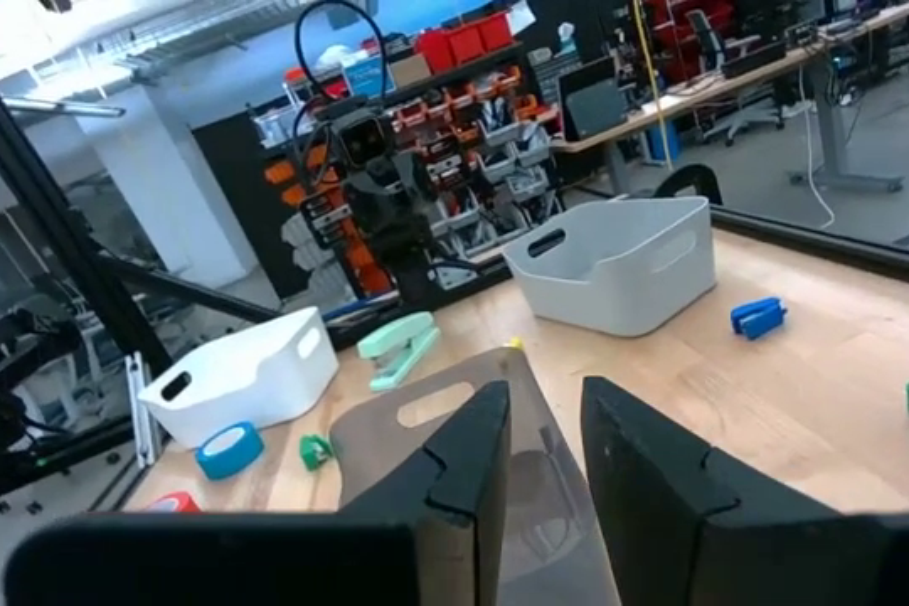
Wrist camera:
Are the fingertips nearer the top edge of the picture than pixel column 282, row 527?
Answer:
yes
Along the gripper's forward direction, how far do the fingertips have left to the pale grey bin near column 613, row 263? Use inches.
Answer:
13.5 in
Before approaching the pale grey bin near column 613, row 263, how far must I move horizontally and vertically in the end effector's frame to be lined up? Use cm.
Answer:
right: 9.1 cm, down: 7.1 cm
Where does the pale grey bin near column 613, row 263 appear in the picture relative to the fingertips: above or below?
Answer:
above
